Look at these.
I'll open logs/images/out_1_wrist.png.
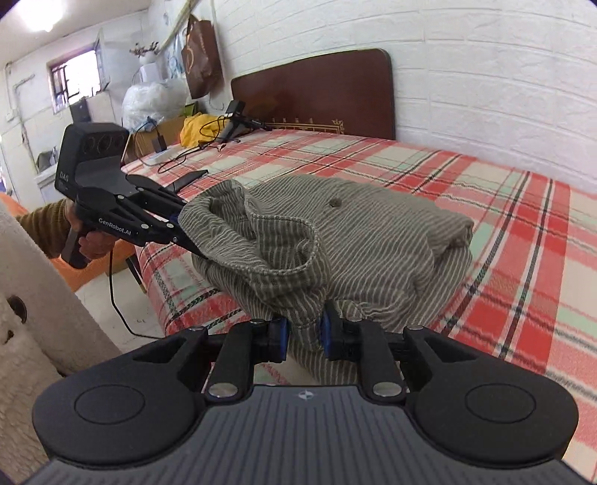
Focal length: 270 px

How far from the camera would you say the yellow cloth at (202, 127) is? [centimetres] roughly 104.5 centimeters
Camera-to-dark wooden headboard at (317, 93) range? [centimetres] roughly 78.3 centimeters
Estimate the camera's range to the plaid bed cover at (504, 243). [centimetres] roughly 26.5 centimeters
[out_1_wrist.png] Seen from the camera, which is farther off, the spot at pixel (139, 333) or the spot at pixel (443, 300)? the spot at pixel (139, 333)
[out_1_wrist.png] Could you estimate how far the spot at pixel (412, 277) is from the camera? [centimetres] roughly 15.1 centimeters
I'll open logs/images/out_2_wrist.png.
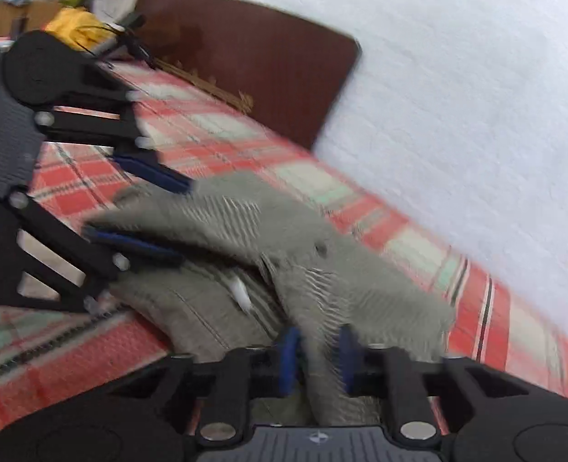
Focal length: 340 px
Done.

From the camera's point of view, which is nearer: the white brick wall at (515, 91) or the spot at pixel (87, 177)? the spot at pixel (87, 177)
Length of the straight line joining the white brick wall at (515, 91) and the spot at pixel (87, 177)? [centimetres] roughly 62.2 centimeters
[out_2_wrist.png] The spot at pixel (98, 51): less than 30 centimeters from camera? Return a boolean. false
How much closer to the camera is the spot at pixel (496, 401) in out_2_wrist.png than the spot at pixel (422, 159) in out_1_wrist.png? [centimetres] 44.8 centimeters
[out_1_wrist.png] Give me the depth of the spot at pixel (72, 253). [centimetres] roughly 23.8 centimeters
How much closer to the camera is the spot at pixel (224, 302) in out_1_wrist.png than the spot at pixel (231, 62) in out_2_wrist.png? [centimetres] 47.0 centimeters
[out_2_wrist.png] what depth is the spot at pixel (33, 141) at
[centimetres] roughly 13.1 centimeters
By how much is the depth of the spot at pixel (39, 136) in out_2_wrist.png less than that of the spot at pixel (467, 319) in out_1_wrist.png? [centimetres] 5.9 centimeters
